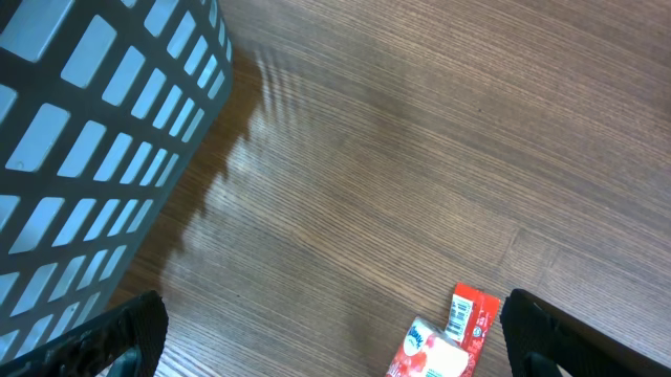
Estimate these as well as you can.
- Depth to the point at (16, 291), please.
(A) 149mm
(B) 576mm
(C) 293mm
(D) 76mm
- (A)
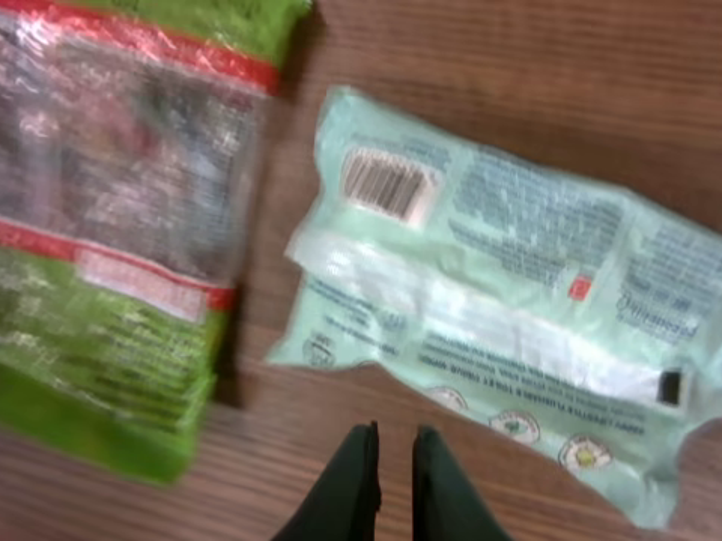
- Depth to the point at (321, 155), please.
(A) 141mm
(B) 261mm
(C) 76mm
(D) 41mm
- (A)
